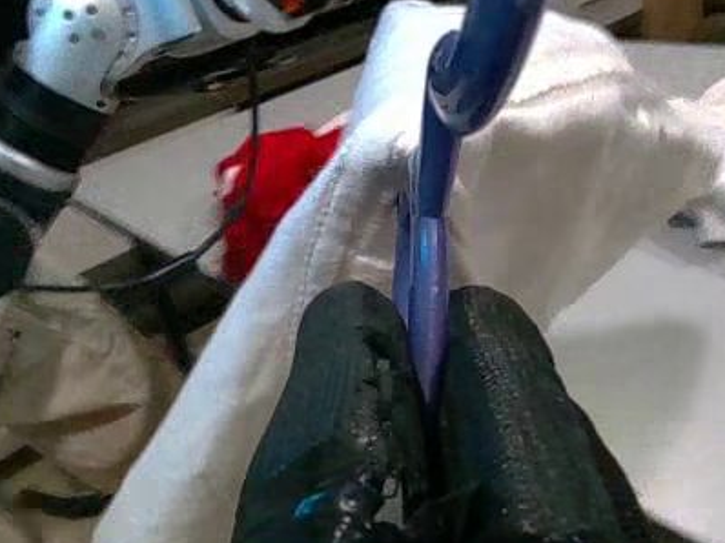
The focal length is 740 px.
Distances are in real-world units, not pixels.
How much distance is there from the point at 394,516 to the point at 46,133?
0.366m

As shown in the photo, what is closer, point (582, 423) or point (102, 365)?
point (582, 423)

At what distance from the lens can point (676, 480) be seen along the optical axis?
0.350 meters

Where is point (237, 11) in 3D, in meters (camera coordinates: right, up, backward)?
(-0.060, 0.124, -0.342)

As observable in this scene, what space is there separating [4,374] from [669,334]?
0.747m

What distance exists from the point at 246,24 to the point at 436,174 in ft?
0.963

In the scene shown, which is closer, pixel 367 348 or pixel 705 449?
pixel 367 348

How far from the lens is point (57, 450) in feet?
3.031

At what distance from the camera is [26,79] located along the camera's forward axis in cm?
36.1

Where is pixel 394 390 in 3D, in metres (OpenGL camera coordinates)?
(0.003, -0.011, -0.068)

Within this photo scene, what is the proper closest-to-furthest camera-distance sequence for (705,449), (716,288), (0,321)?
(705,449)
(716,288)
(0,321)

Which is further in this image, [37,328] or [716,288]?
[37,328]

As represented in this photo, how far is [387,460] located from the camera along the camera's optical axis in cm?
6.1

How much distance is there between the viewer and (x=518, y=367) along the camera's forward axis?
0.235 ft

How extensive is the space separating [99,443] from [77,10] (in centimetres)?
69.8

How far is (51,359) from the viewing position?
870 mm

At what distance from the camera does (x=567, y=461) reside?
6.2 centimetres

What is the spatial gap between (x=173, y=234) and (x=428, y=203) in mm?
681

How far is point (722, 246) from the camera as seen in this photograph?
519 millimetres

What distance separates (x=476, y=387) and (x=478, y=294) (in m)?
0.018

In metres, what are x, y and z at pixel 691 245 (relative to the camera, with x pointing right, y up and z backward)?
(0.240, 0.019, -0.529)

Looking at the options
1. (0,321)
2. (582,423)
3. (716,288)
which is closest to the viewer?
(582,423)

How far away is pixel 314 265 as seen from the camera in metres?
0.130
